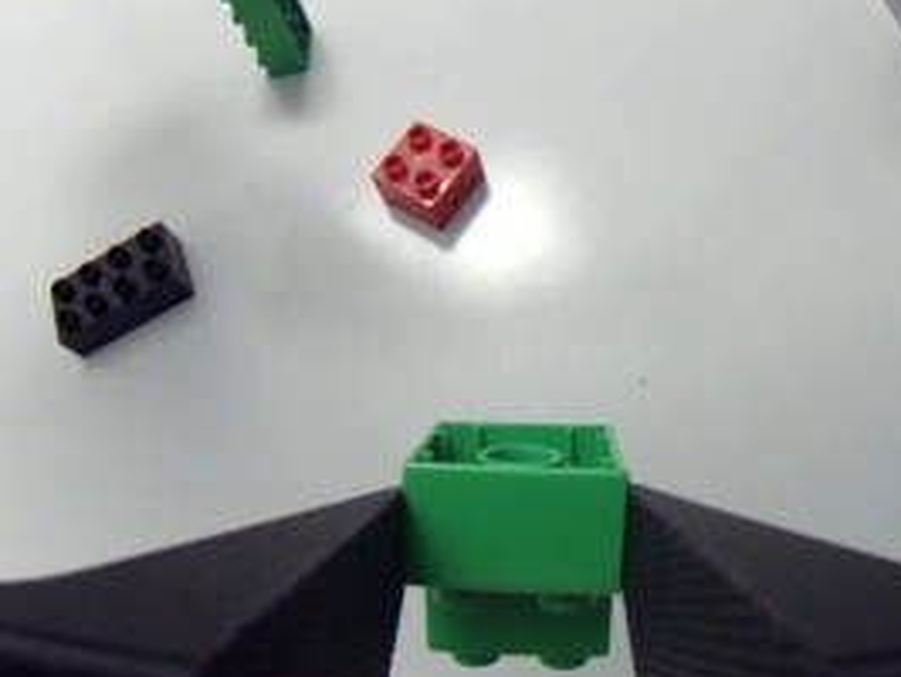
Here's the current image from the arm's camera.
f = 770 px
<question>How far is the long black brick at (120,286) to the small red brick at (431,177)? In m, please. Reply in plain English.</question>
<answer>The Euclidean distance from the long black brick at (120,286) to the small red brick at (431,177) measures 0.140 m.</answer>
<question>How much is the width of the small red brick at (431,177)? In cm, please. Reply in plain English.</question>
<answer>Side to side, the width of the small red brick at (431,177) is about 3.9 cm.</answer>
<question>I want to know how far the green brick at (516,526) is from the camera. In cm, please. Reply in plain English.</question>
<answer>The green brick at (516,526) sits 10.4 cm from the camera.</answer>
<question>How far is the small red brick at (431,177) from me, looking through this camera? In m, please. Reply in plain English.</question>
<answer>Measured from the camera, the small red brick at (431,177) is 0.294 m away.</answer>
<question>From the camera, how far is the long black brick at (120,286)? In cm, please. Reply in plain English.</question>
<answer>The z-distance from the camera to the long black brick at (120,286) is 29.6 cm.</answer>
